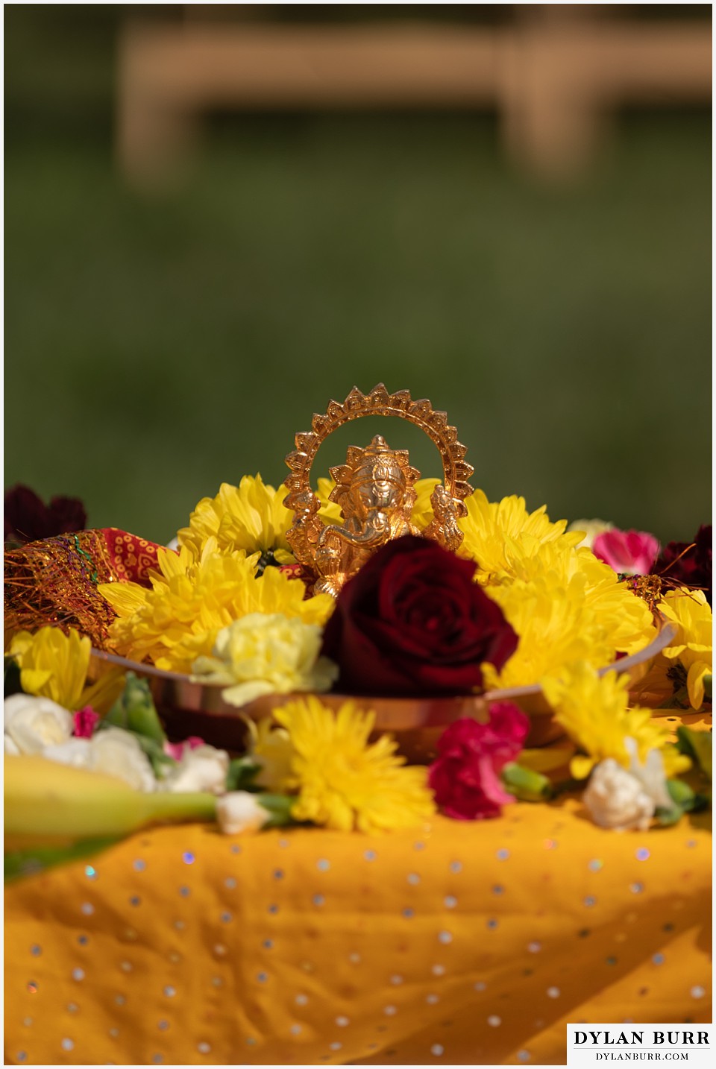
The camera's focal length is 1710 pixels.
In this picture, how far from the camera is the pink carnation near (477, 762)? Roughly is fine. 59 centimeters
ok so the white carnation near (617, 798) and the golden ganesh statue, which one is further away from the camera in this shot the golden ganesh statue
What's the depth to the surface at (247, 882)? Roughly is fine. 58 centimeters
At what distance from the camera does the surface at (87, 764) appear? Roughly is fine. 59 centimeters
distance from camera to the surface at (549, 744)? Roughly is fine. 63 centimeters
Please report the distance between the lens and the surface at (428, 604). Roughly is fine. 61 centimeters
